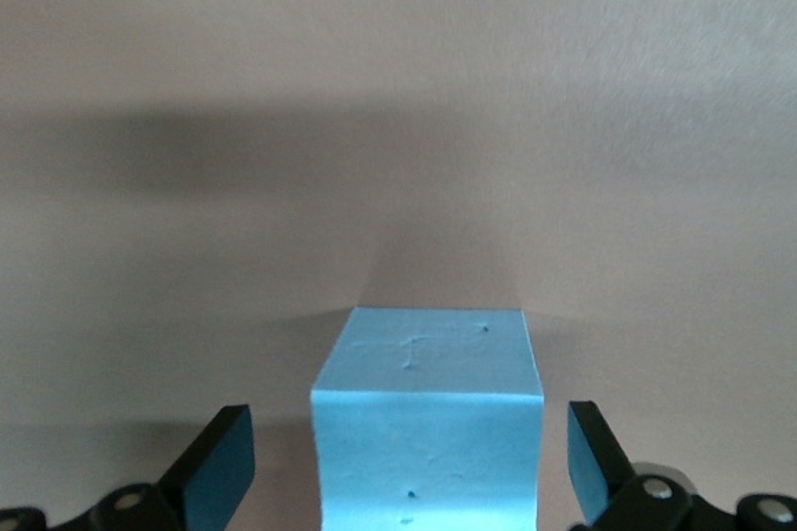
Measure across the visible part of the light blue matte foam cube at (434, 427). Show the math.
Actual size ≈ 5.9 cm
Endpoints: (314, 427), (541, 427)
Size in pixels = 541 - 314 = 227 px
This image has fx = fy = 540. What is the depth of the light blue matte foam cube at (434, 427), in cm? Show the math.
Distance = focal length · actual size / size in pixels = 540 · 5.9 / 227 = 14.0 cm
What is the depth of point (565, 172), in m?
0.182
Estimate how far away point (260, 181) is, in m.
0.188
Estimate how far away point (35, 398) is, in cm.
21.1
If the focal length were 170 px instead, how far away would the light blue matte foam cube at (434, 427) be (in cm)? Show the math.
Distance = focal length · actual size / size in pixels = 170 · 5.9 / 227 = 4.4 cm
